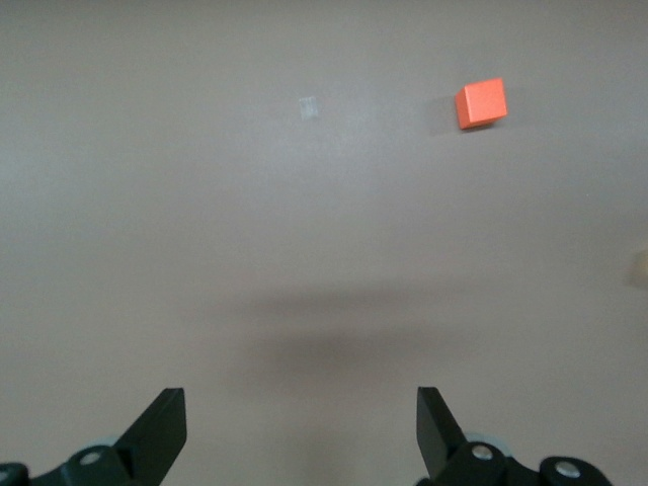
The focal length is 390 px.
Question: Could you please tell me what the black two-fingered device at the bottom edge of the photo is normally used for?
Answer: Grasping and holding objects

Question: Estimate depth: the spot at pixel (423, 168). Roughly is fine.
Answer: I'd say 57 centimeters.

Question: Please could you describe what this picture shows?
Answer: A small orange-red block rests on a plain greyish surface, with two black gripper fingers at the bottom and part of a pale beige object at the right edge.

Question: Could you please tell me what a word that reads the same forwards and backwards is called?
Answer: It is called a palindrome.

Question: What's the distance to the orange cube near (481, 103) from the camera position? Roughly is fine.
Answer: Looks like 52 centimeters.

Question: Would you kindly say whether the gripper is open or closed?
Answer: The gripper is open, with a wide gap between its two fingers.

